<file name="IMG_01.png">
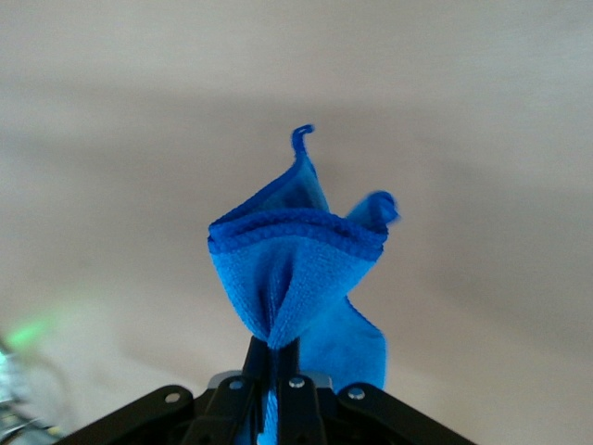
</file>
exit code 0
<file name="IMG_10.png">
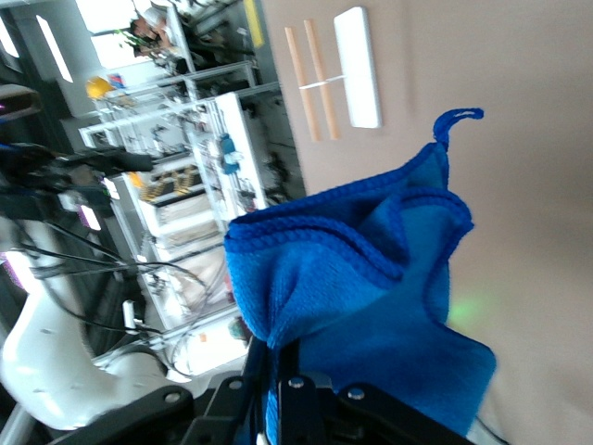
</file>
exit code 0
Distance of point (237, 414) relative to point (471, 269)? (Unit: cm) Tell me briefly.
My estimate is 64.0 centimeters.
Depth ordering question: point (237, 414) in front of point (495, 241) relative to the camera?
yes
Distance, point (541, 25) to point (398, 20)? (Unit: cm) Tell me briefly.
It comes to 26.0 centimeters.
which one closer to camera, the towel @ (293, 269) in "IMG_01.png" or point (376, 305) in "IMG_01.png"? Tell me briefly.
The towel @ (293, 269) in "IMG_01.png".
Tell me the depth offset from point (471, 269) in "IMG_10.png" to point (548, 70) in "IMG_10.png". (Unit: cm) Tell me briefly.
About -23.2 centimeters.
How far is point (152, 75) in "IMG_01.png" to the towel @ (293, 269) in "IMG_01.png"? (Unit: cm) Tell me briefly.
Straight line: 38.9 centimeters.
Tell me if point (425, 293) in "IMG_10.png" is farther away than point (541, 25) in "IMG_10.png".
no
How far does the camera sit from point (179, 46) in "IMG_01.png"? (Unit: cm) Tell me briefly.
Roughly 40.5 centimeters from the viewpoint.
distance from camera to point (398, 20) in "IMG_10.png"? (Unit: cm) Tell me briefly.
That's 60.9 centimeters.
